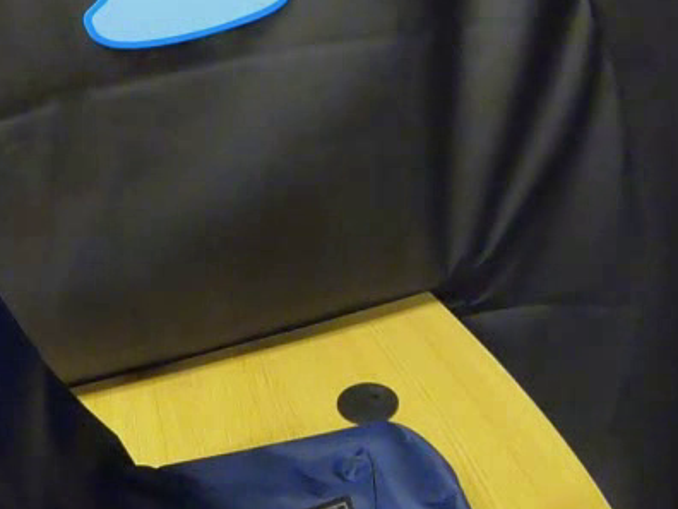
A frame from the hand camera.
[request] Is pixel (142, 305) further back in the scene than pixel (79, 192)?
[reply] Yes
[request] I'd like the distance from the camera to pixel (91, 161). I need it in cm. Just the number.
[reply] 38.4
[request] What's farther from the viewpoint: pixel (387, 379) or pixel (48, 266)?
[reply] pixel (387, 379)
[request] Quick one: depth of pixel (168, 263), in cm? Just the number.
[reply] 45.0
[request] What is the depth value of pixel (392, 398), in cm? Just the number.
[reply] 47.3
